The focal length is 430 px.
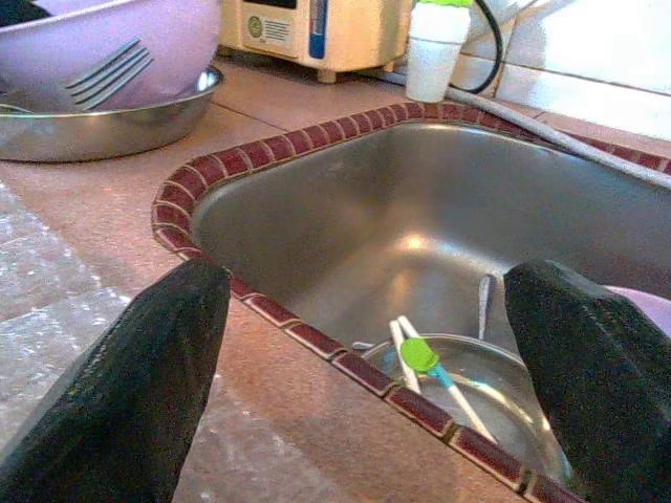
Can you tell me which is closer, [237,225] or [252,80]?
[237,225]

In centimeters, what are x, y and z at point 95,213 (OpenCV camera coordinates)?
(-10.1, -1.4, 17.9)

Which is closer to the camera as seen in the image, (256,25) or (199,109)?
(199,109)

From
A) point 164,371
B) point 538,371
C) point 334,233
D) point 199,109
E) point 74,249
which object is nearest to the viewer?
point 164,371

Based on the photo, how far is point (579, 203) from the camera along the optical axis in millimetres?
348

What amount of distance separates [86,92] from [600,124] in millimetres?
421

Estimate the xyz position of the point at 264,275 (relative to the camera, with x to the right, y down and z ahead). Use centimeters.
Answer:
(-4.9, 2.0, 29.6)

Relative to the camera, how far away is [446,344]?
0.968 feet

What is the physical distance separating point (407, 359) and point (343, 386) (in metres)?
0.18

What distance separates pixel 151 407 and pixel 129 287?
0.09 metres

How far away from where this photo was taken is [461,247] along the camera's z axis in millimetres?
410

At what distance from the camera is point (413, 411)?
4.44 inches

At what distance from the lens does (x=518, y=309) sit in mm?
100

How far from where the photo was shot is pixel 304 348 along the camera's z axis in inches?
4.99

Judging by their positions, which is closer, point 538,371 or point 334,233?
point 538,371

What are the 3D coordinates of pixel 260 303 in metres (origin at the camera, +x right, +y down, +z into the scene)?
(-0.025, 0.019, 0.143)

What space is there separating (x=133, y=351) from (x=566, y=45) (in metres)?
0.46

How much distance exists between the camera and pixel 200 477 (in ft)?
0.29

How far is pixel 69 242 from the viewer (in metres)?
0.16

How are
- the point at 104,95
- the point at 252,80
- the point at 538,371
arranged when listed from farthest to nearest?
the point at 252,80, the point at 104,95, the point at 538,371

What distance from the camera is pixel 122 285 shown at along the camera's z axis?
5.55 inches

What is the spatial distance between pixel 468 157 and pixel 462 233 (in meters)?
0.07

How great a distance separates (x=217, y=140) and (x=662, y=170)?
323mm
